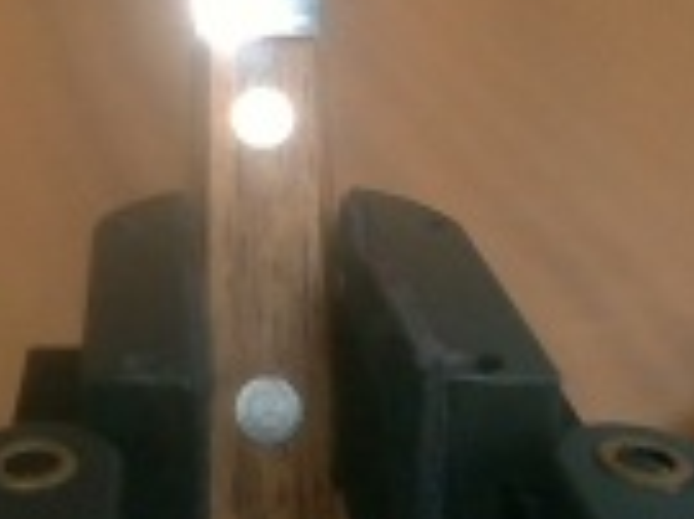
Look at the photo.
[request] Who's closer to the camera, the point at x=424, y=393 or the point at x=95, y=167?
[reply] point at x=424, y=393
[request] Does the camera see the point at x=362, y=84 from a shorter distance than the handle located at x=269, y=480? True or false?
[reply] false
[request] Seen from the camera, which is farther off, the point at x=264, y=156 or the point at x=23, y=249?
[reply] point at x=23, y=249
